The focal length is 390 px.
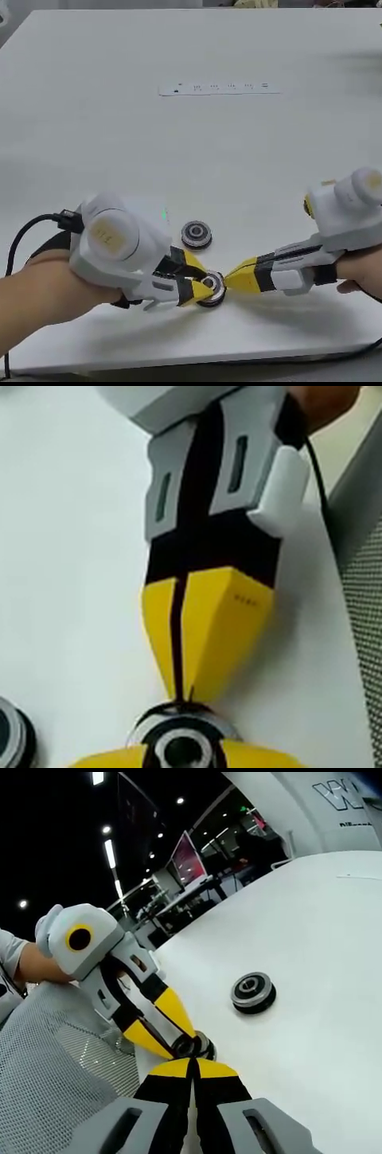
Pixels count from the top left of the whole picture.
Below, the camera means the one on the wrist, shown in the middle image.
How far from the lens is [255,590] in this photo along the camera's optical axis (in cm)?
13.3

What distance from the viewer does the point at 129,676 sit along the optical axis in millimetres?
171

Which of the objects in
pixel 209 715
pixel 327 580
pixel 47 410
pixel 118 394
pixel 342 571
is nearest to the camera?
pixel 209 715

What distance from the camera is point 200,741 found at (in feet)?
0.41

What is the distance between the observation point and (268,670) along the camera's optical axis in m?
0.17

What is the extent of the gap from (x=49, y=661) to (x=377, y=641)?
0.17 m

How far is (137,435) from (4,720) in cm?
33.0

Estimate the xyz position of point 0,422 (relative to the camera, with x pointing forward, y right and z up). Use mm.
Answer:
(489, -277, 223)

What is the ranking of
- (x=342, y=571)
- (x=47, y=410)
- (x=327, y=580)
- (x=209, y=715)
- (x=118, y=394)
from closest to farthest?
(x=209, y=715) → (x=118, y=394) → (x=327, y=580) → (x=342, y=571) → (x=47, y=410)

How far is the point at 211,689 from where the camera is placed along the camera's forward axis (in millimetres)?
132

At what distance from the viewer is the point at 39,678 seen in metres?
0.17

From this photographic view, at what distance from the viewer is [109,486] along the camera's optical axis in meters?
0.31

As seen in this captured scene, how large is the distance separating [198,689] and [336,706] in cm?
6.7

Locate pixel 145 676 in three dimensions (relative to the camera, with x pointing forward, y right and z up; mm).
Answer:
(170, -21, -45)

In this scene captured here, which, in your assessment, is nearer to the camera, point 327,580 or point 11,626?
point 11,626

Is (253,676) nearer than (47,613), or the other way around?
(253,676)

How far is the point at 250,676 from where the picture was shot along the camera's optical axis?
17.0 centimetres

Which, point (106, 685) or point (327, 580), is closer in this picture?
point (106, 685)

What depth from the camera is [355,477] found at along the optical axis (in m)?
0.26

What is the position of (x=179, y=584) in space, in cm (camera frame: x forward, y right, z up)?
(14.7, -0.4, -0.3)

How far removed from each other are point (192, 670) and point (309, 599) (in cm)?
10.0

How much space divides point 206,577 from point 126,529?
0.451ft

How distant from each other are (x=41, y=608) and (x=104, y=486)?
0.14 metres
